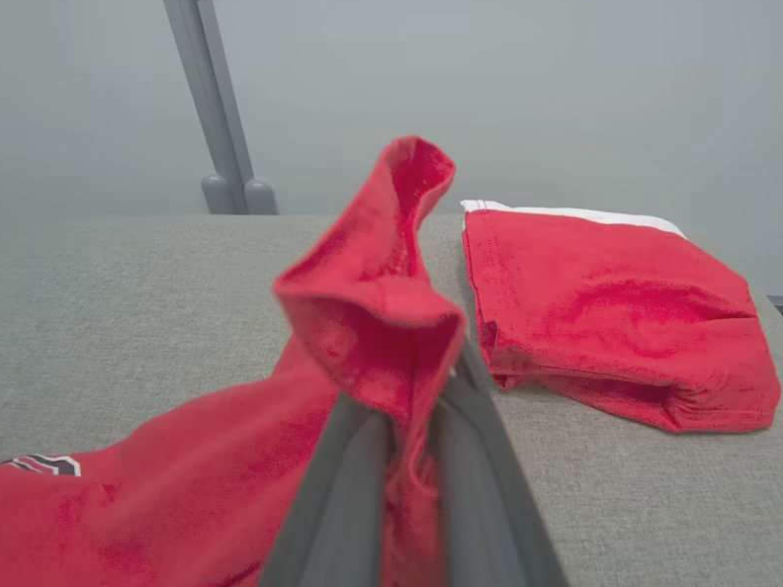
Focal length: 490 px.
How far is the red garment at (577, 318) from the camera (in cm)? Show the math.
Actual size ≈ 15.4 cm
Endpoints: (476, 306), (765, 341)
Size in the image = √((765 − 476)² + (341 − 306)²) = 291 px
Distance from the camera = focal length × actual size ÷ size in the image = 490 × 15.4 ÷ 291 = 25.9 cm
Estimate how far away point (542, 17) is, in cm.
52.6
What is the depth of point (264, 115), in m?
0.625
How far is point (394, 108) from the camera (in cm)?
60.6
